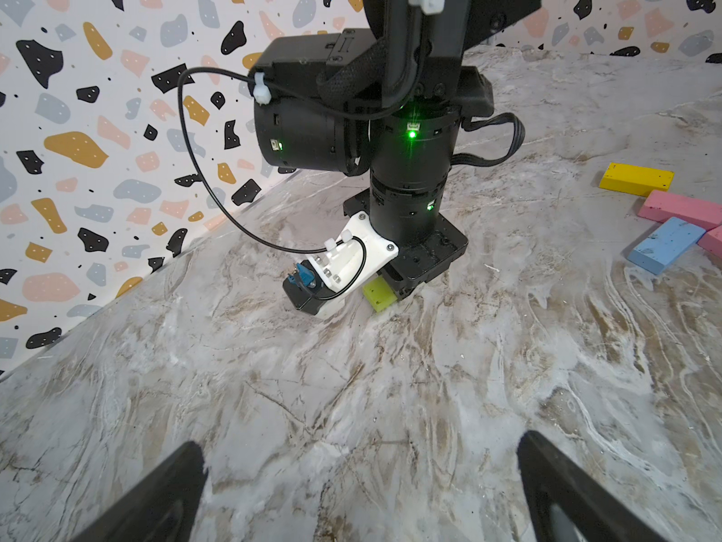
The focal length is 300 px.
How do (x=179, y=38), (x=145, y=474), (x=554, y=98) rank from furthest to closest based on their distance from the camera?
1. (x=554, y=98)
2. (x=179, y=38)
3. (x=145, y=474)

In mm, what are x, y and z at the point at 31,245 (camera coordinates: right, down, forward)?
(-450, -34, 397)

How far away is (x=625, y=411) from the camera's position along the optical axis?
0.811 ft

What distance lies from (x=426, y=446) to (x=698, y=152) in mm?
484

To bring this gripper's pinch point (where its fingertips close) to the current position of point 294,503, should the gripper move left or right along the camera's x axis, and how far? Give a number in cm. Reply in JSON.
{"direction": "left", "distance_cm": 5.4}

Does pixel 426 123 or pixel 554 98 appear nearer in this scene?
pixel 426 123

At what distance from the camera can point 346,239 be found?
240mm

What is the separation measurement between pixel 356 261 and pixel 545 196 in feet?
1.009

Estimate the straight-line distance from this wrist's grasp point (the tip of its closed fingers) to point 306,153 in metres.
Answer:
0.162

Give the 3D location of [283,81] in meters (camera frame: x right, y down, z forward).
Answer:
(-0.045, -0.100, 0.173)

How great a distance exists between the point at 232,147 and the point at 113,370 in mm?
359

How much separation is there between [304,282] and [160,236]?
1.307 ft

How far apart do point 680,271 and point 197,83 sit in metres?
0.624

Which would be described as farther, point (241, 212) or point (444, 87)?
point (241, 212)

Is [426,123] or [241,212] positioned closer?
[426,123]

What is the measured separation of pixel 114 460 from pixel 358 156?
15.06 inches

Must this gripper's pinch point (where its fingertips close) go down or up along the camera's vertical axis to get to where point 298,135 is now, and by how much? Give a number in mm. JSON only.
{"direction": "up", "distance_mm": 130}

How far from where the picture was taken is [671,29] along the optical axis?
0.544m

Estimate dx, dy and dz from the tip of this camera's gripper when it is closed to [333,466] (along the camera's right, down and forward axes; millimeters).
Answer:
(-21, 109, 169)

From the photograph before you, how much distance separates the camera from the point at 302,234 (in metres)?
0.464

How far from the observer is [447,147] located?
0.186m

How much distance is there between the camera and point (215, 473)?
10.93 inches

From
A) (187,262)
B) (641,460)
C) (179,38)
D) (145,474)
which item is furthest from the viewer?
(187,262)

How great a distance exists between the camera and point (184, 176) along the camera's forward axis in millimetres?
485

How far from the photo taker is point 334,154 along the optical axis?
0.630ft

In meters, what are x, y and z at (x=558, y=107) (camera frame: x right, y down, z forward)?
(0.328, -0.254, 0.525)

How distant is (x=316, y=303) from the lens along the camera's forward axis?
0.790 feet
